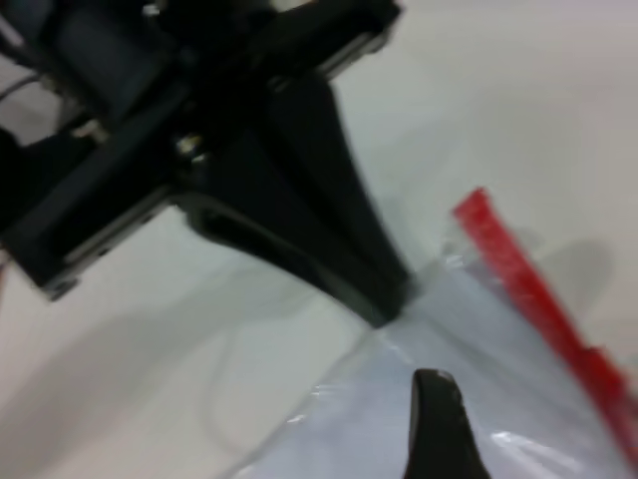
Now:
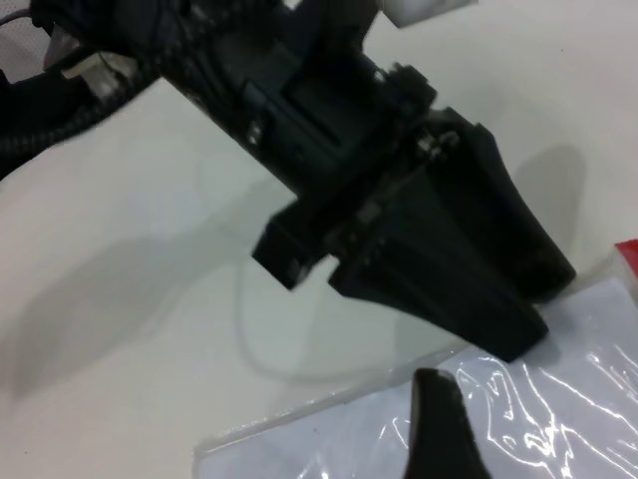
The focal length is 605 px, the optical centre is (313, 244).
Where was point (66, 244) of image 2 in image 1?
[85, 299]
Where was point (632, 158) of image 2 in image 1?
[635, 164]
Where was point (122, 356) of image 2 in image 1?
[147, 406]
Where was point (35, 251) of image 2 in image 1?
[55, 309]
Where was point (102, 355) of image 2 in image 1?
[128, 407]
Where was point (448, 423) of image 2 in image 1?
on the gripper
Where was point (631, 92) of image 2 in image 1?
[627, 99]
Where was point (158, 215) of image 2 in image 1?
[172, 262]
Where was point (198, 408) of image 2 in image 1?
[227, 453]
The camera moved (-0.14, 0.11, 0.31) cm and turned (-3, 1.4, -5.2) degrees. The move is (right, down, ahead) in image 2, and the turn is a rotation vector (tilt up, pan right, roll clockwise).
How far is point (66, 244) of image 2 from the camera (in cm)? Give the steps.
Match in image 1: (85, 299)
Lens distortion: small
Corrected for the turn = (85, 299) rotated by (3, -1.4, 5.2) degrees = (66, 246)
Parallax in y = 246 − 244 = 2 px, too small to triangulate
Depth by eye ≈ 53.4 cm
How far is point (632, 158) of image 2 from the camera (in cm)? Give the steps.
Match in image 1: (635, 164)
Lens distortion: small
Corrected for the turn = (635, 164) rotated by (3, -1.4, 5.2) degrees = (626, 162)
Parallax in x = 626 − 632 = -6 px, too small to triangulate
Depth by eye ≈ 30.9 cm
